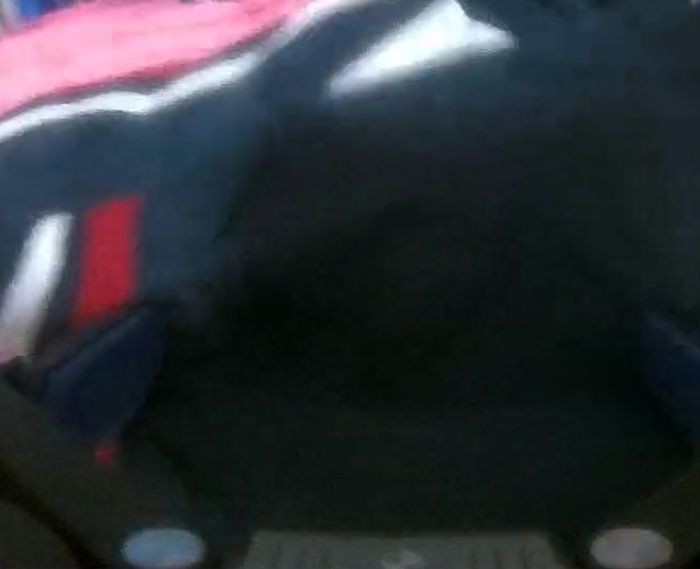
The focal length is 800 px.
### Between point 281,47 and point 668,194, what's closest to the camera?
point 668,194

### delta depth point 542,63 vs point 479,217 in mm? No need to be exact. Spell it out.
twenty-six millimetres

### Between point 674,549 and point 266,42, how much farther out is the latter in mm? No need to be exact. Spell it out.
one hundred eighty-six millimetres

